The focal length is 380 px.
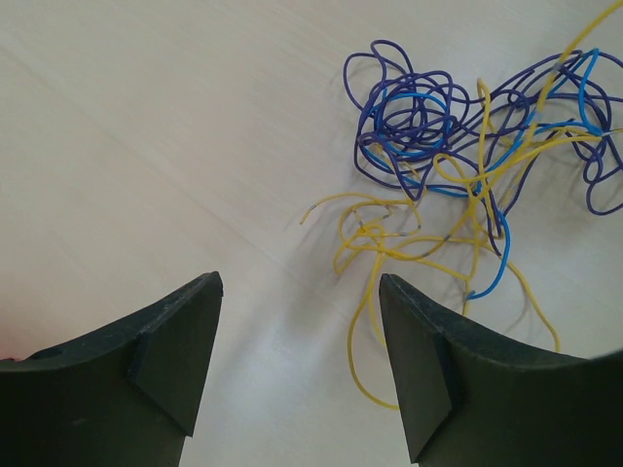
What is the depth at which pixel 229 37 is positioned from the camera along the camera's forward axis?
0.26 m

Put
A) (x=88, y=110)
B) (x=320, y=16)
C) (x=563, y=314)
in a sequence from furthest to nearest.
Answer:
(x=88, y=110) > (x=320, y=16) > (x=563, y=314)

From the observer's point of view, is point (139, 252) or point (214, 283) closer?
point (214, 283)

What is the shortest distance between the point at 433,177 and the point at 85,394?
0.21 m

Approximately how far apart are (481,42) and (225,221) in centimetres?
19.6

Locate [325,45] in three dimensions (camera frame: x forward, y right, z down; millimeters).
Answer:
(247, 7, -126)

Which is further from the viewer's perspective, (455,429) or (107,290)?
(107,290)

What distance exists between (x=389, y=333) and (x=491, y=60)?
0.19 m

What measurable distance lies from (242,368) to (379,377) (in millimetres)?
86

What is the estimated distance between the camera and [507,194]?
0.737ft

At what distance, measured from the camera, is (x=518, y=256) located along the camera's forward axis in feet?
0.73

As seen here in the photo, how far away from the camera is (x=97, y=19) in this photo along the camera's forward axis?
10.72 inches

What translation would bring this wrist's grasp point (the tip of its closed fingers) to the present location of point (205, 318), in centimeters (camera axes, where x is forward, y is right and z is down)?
(-2.1, -3.1, 1.1)

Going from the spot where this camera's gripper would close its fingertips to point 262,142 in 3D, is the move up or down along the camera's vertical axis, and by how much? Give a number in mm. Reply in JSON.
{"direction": "up", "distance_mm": 79}

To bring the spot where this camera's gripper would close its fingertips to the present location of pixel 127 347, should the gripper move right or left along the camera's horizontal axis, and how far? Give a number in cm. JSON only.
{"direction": "left", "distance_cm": 3.3}

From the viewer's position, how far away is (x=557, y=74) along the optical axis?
8.68 inches

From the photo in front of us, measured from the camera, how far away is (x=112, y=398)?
0.07 meters

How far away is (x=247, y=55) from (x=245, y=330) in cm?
18.1

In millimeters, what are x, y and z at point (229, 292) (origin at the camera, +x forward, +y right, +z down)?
(246, -55, 34)

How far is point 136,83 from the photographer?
0.27 metres

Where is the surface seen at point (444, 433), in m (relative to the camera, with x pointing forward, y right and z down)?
(0.077, 0.027, 0.040)

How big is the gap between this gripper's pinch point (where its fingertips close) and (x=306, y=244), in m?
0.09

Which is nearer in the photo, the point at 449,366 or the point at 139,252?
the point at 449,366

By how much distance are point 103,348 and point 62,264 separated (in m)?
0.23

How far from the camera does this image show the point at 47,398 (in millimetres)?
53

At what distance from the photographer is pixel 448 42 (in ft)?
0.77

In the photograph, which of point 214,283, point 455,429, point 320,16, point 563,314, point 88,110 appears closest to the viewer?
point 455,429
